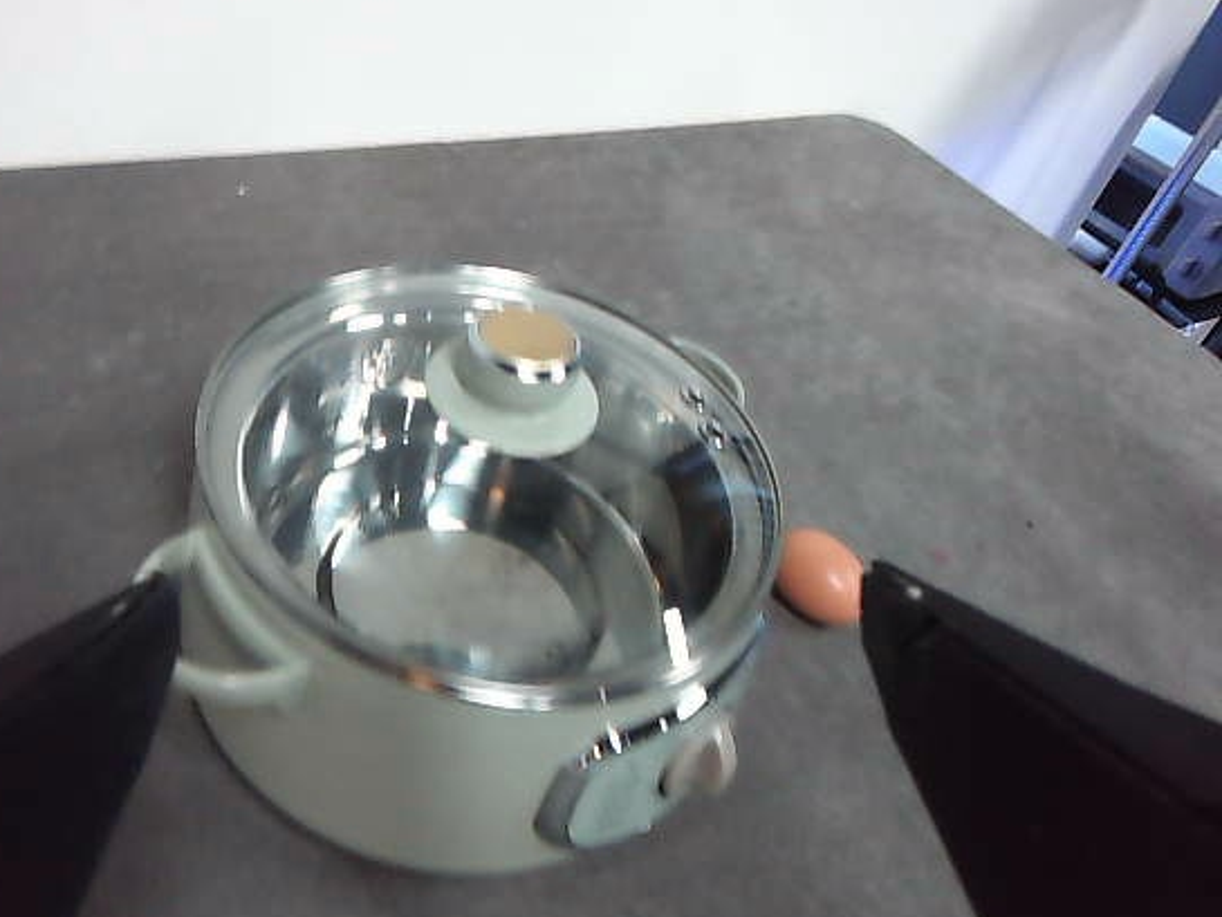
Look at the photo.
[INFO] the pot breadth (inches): 8.5
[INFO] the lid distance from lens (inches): 20.0
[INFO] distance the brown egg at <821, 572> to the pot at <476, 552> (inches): 7.5
